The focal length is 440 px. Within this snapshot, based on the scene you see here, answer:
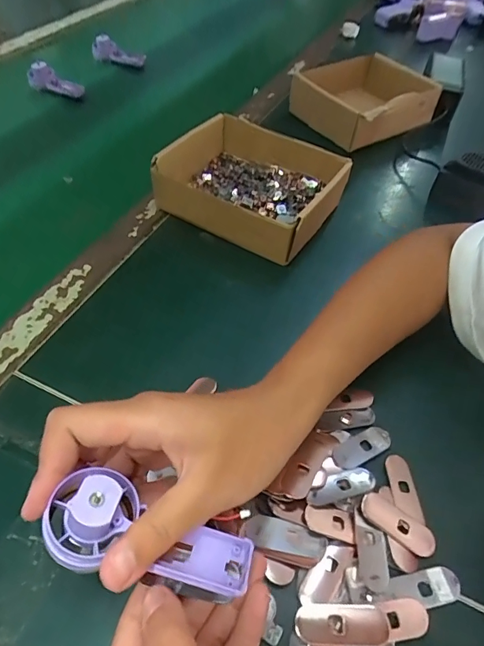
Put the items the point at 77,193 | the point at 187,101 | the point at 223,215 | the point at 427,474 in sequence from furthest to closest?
1. the point at 187,101
2. the point at 77,193
3. the point at 223,215
4. the point at 427,474

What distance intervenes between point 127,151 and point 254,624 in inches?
27.38

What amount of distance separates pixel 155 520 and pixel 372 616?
147mm

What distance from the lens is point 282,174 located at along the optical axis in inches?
19.72

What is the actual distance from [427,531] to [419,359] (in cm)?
13.7

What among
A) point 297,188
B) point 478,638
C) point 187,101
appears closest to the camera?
point 478,638

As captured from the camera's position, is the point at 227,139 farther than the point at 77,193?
No

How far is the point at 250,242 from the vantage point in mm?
428

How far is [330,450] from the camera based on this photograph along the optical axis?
31.0 cm

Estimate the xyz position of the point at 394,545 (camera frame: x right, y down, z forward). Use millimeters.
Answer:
(96, 139, 275)

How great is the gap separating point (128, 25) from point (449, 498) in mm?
1132

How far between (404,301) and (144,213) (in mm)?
280

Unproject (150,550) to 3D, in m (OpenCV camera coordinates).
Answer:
(-0.037, 0.092, 0.178)

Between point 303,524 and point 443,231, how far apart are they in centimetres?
26.1

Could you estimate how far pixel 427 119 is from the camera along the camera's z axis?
64.4 cm

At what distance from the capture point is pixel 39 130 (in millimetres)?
649

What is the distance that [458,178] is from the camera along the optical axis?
49.4 cm

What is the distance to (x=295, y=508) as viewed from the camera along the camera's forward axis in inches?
10.98

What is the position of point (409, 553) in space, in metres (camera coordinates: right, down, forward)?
(0.104, 0.143, 0.272)

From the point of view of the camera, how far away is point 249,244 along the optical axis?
43.2 cm

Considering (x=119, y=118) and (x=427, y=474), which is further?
(x=119, y=118)

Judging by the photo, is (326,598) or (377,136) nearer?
(326,598)

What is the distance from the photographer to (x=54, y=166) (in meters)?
0.675
